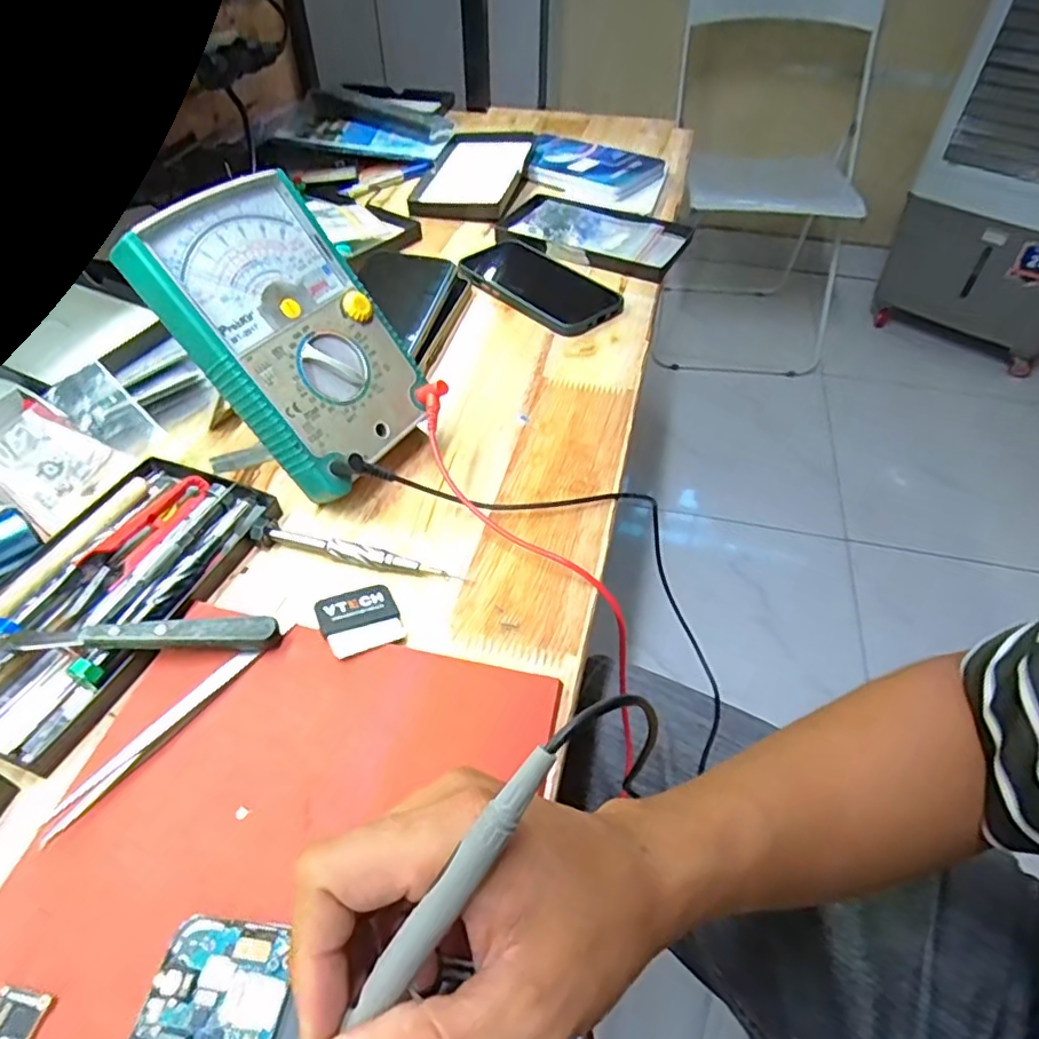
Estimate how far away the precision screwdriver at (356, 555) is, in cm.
36.0
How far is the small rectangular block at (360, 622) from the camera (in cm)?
33.0
